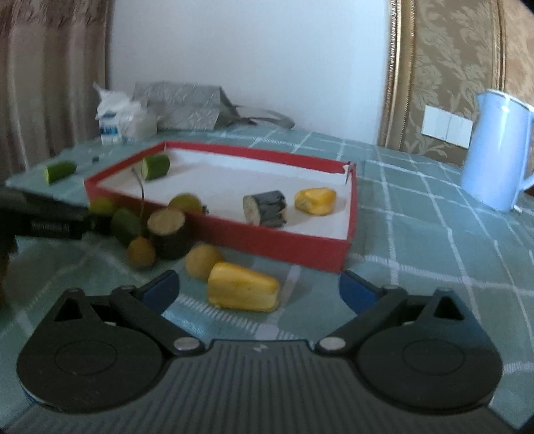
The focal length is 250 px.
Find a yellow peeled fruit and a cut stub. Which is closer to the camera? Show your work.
Yellow peeled fruit: at (312, 201), depth ≈ 26.7 cm
Cut stub: at (264, 208), depth ≈ 23.4 cm
Compare the depths: 23.4 < 26.7
Answer: cut stub
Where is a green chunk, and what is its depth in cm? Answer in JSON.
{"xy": [154, 168], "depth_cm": 33.0}
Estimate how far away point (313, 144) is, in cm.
54.0
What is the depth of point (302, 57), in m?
0.697
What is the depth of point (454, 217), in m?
0.292
